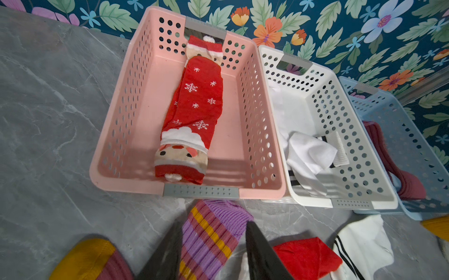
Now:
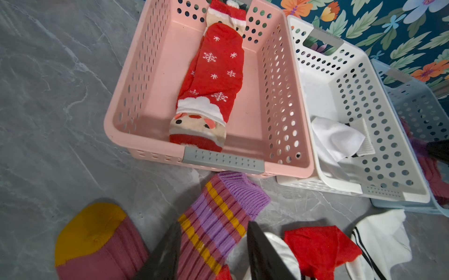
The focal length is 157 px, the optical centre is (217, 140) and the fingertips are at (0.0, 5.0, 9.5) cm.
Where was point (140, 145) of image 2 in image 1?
[123, 187]
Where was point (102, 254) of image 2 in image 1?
out of view
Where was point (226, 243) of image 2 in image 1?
[212, 266]
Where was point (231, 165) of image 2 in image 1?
[208, 195]
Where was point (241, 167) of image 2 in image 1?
[217, 197]
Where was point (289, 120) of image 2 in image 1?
[264, 142]
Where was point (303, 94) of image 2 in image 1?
[274, 117]
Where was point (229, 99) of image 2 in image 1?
[210, 126]
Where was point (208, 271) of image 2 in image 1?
out of view
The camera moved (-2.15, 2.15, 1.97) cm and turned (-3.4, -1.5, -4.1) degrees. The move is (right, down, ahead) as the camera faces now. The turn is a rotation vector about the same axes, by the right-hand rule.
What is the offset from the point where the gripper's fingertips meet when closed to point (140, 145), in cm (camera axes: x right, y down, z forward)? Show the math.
In image 1: (123, 187)
Lens distortion: small, but non-square pixels can throw off triangulation
Depth by eye ≈ 12.5 cm
Right of the camera = (x − centre x) × depth / focal length = (140 − 217) × 12.5 / 157 = -6.1 cm
Down from the camera = (y − centre y) × depth / focal length = (145 − 140) × 12.5 / 157 = 0.4 cm
Offset = (right, down, depth) − fingertips = (-6.1, 0.4, 12.5) − (0.0, 5.0, 9.5) = (-6.1, -4.6, 3.0) cm
Is that point where the fingertips would close? no
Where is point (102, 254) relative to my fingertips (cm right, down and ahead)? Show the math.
In image 1: out of view, so can't triangulate
Depth by eye ≈ 14.7 cm
Right of the camera ≈ -10.8 cm
Down from the camera ≈ 10.1 cm
Offset = (right, down, depth) − fingertips = (-10.8, 10.1, 14.7) − (0.0, 5.0, 9.5) = (-10.8, 5.1, 5.2) cm
Is that point where the fingertips would close? no
